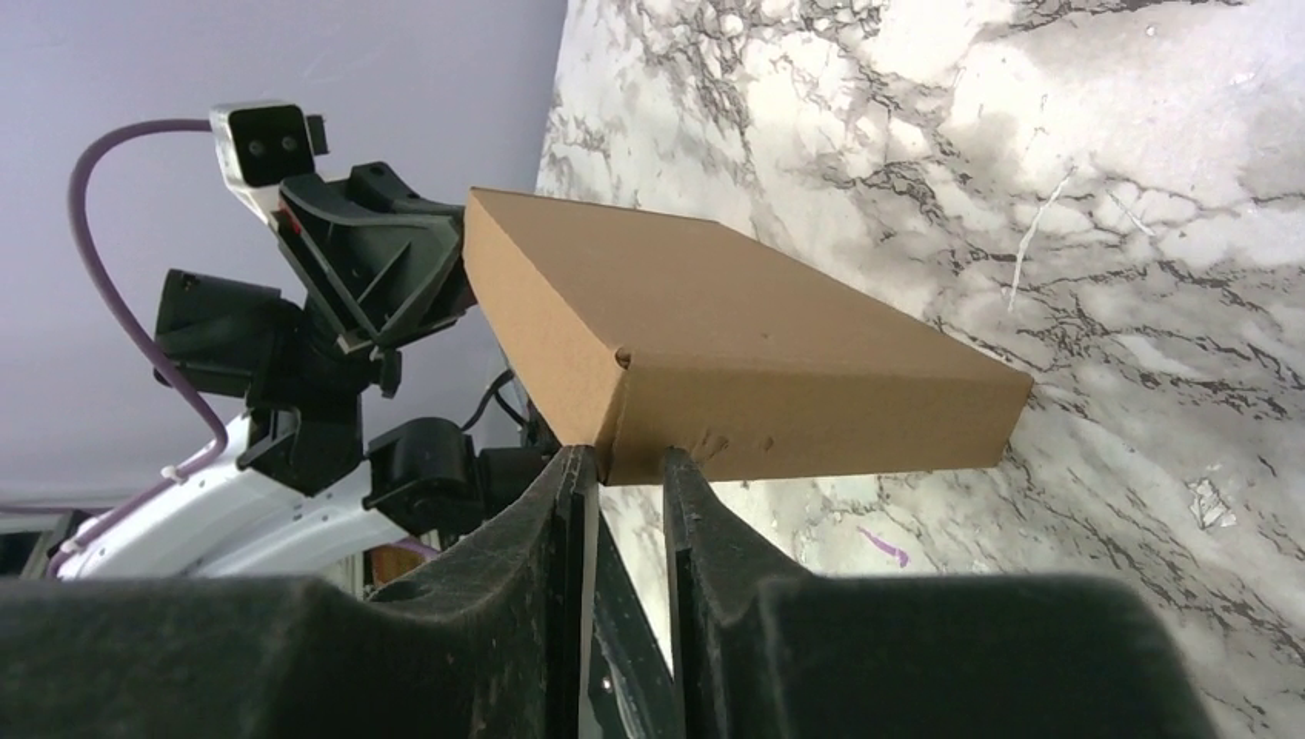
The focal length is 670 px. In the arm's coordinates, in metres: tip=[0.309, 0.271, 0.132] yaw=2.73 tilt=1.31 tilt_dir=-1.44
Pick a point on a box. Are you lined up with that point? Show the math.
Box: pixel (687, 342)
Going straight down, the gripper lands at: (898, 453)
Error right in the image ~ 0.011 m, after correcting for the viewing angle (in raw pixels, the point is left of the landing spot)
Error up in the image ~ 0.024 m
Image right, in the arm's axes = (cos(yaw), sin(yaw)) = (cos(2.73), sin(2.73)) = (-0.916, 0.400)
Image up, in the arm's axes = (-sin(yaw), cos(yaw)) = (-0.400, -0.916)
Move = error right * image right + error up * image up = 0.011 * (-0.916, 0.400) + 0.024 * (-0.400, -0.916) = (-0.020, -0.018) m
Goal = tip + move = (0.309, 0.271) + (-0.020, -0.018) = (0.289, 0.253) m
Length of the move = sqrt((-0.020)**2 + (-0.018)**2) = 0.027 m
Lined up (within 0.02 m)? 0.027 >= 0.02, so no
